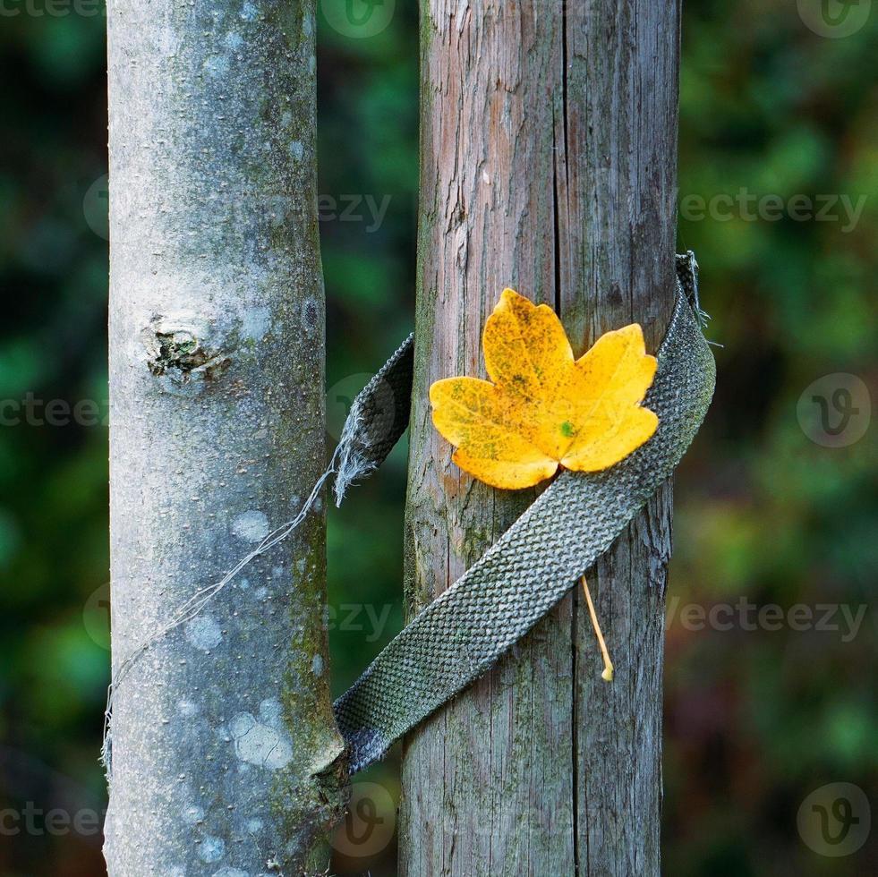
Could you work out the distance between the loose thread located at <202, 602> and the leaf stem located at <599, 634>?
(A) 26.9 cm (B) 12.4 cm (C) 2.6 cm (D) 5.7 cm
=> B
Check whether the yellow maple leaf measures more than 14 cm from side to side.
(A) Yes (B) No
=> B
How wide is the leaf stem, so I know how far to open the claw, in centimetres?
=> 0.2 cm
Estimate how far the woven strap located at <521, 549> lies from the yellow maple leaf located at <546, 400> in the physical scene.
(A) 7.6 cm (B) 2.9 cm (C) 12.2 cm (D) 4.7 cm
=> D
